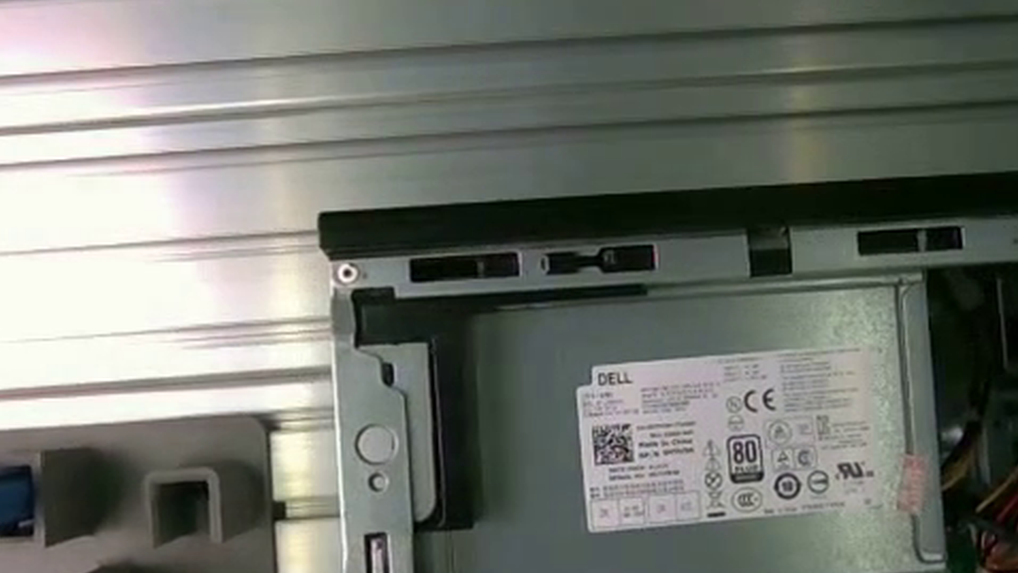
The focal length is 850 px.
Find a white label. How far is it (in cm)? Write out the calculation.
Location: (737, 437)
Edge pixels: (583, 450), (874, 425)
Apparent size = sqrt((874 - 583)**2 + (450 - 425)**2) = 292 px
Real size ~ 7.6 cm
Depth = focal length * real size / apparent size = 850 * 7.6 / 292 = 22.1 cm
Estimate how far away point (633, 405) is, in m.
0.22
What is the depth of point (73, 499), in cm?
34.6
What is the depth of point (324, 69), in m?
0.38
